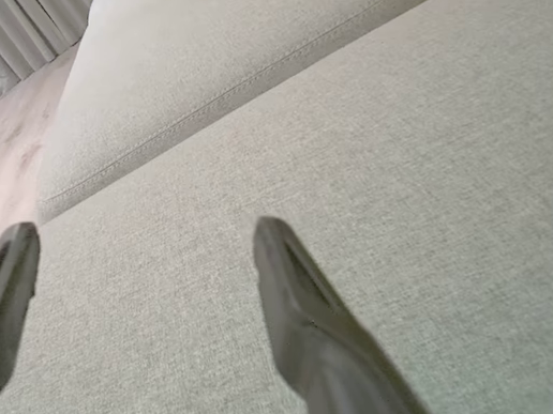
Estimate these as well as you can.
If I'm looking through this camera, how far away is the spot at pixel (149, 82)?
Around 668 millimeters.
I'd like the distance from the camera to the spot at pixel (75, 171).
Around 626 millimeters.
I want the one farther from the camera, the spot at pixel (522, 20) or the spot at pixel (60, 69).
The spot at pixel (60, 69).
which one is more distant the spot at pixel (259, 112) or the spot at pixel (3, 2)
The spot at pixel (3, 2).
